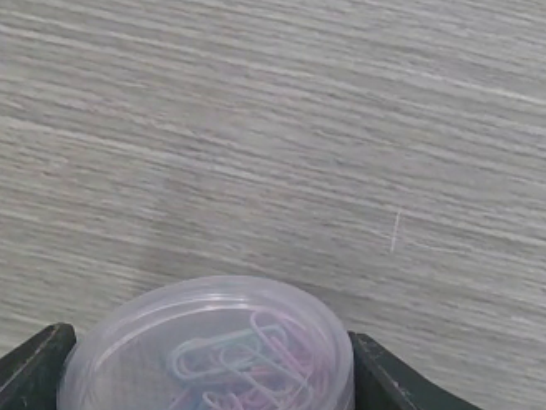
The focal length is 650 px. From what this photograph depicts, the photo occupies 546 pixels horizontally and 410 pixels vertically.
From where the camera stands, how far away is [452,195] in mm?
217

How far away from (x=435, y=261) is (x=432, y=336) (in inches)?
0.94

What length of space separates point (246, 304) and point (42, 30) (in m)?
0.138

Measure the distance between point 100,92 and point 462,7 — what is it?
0.424 ft

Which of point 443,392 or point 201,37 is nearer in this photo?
point 443,392

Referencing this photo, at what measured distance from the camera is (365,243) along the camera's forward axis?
0.688 ft

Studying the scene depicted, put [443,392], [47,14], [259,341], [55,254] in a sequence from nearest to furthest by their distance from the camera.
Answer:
[443,392] → [259,341] → [55,254] → [47,14]

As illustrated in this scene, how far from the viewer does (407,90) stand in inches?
8.99

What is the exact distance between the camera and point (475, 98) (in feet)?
0.753

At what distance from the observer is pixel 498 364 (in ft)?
0.659

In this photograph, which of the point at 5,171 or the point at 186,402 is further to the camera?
the point at 5,171

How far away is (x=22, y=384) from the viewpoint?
104 millimetres

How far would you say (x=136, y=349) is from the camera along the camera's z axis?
0.431 ft

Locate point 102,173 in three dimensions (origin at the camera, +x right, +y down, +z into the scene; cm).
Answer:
(-5.6, -1.0, 21.0)

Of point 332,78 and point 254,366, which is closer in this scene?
point 254,366

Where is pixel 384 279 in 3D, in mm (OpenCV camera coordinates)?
(35, 24, 206)

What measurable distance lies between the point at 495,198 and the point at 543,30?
2.59 inches

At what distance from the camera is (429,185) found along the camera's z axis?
8.58 inches

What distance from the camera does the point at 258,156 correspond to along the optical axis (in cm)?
21.6

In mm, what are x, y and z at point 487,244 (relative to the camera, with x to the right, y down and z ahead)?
(68, 13, 213)

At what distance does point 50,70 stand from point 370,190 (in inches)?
4.51

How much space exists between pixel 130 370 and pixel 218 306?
0.080 ft

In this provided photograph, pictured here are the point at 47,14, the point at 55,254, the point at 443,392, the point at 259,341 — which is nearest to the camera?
the point at 443,392
